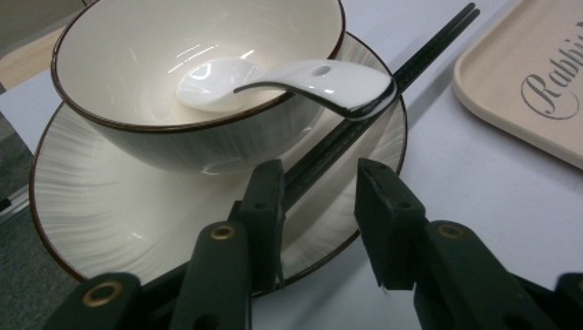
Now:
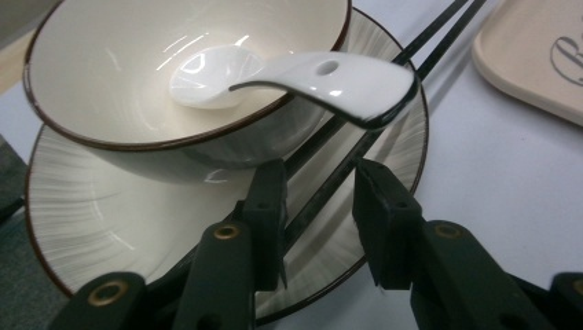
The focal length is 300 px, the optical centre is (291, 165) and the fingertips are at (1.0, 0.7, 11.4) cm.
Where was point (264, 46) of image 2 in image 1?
[266, 59]
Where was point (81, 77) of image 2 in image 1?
[100, 69]
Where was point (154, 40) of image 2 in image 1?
[169, 46]
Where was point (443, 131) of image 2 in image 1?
[422, 147]
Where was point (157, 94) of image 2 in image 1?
[165, 94]
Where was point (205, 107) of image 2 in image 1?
[208, 110]
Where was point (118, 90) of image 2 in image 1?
[131, 85]
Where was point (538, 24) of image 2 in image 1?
[512, 61]
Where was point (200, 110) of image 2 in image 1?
[202, 112]
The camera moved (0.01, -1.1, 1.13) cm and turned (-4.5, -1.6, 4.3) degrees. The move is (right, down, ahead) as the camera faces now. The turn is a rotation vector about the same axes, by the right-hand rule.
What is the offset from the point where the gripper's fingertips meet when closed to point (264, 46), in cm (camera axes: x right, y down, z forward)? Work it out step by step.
Match in image 1: (266, 59)
Lens distortion: small
Without the rotation = (266, 59) rotated by (4.5, 1.6, -4.3) degrees = (265, 34)
Disparity in y = 34 - 46 = -12 px
Pixels from centre = 34 - 165 = -131 px
Depth = (focal length × move down - pixels from centre × move ahead) / disparity = (300 × (-1.1) - (-131) × 1.13) / (-12) = (-330 - (-148.03)) / (-12) = -181.97 / (-12) = 15.2 cm
Right of the camera = (x - centre x) × depth / focal length = (264 - 291) × 15.2 / 300 = -1.4 cm
Down from the camera = (y - centre y) × depth / focal length = (46 - 165) × 15.2 / 300 = -6.0 cm
Offset = (right, down, depth) - fingertips = (-1.4, -6.0, 15.2) - (1.0, 0.7, 11.4) = (-2.4, -6.7, 3.8) cm
Is that point where the fingertips would close? no
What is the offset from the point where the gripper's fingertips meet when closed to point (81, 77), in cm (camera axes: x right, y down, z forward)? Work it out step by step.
Match in image 1: (100, 69)
Lens distortion: small
Without the rotation = (100, 69) rotated by (4.5, 1.6, -4.3) degrees = (99, 59)
Disparity in x = 99 - 81 = 18 px
Pixels from centre = 99 - 291 = -192 px
Depth = (focal length × move right - pixels from centre × move ahead) / disparity = (300 × 0.01 - (-192) × 1.13) / 18 = (3 - (-216.96)) / 18 = 219.96 / 18 = 12.2 cm
Right of the camera ≈ -8.7 cm
Down from the camera ≈ -3.6 cm
Offset = (right, down, depth) - fingertips = (-8.7, -3.6, 12.2) - (1.0, 0.7, 11.4) = (-9.7, -4.3, 0.8) cm
Is that point where the fingertips would close? no
